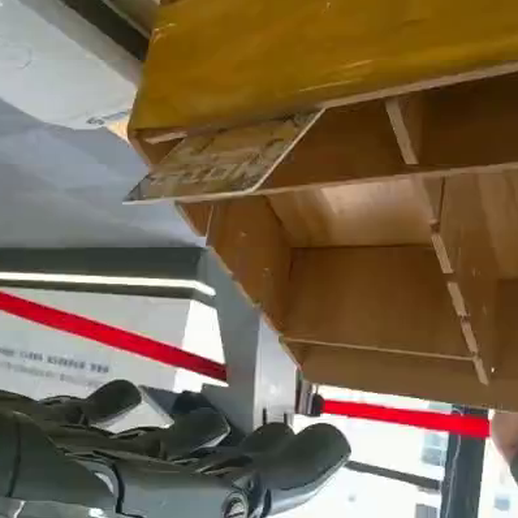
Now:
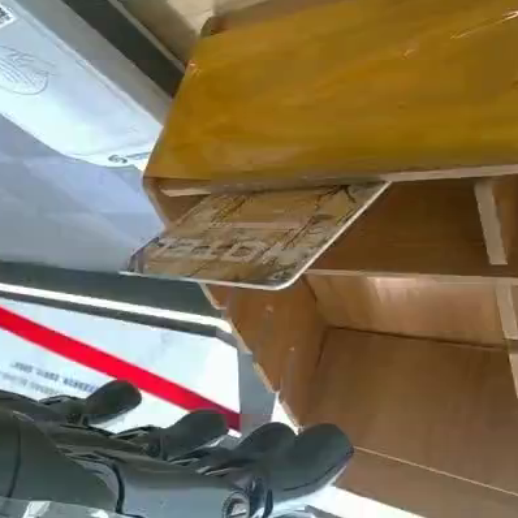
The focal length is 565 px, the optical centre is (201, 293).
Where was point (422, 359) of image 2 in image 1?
[374, 264]
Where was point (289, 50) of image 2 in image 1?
[236, 11]
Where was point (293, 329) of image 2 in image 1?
[265, 252]
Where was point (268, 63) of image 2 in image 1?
[220, 23]
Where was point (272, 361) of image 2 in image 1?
[250, 278]
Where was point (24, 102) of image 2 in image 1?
[9, 77]
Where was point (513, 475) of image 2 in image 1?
[452, 343]
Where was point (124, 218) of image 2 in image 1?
[87, 190]
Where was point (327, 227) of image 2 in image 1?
[280, 146]
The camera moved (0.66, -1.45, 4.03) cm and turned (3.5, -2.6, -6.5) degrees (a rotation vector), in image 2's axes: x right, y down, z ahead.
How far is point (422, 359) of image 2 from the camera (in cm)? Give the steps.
In image 1: (374, 264)
Lens distortion: small
Corrected for the turn = (374, 264) rotated by (-3.5, 2.6, 6.5) degrees = (403, 320)
Parallax in y = 320 − 359 = -39 px
Pixels from centre = 320 − 293 = 27 px
Depth = (focal length × move down − pixels from centre × move ahead) ÷ parallax = (565 × (-1.45) − 27 × 4.03) ÷ (-39) = (-819.25 − 108.81) ÷ (-39) = -928.06 ÷ (-39) = 23.8 cm
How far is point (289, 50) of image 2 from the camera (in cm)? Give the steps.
In image 1: (236, 11)
Lens distortion: small
Corrected for the turn = (236, 11) rotated by (-3.5, 2.6, 6.5) degrees = (290, 59)
Parallax in y = 59 − 50 = 9 px, too small to triangulate
Depth ≈ 16.1 cm
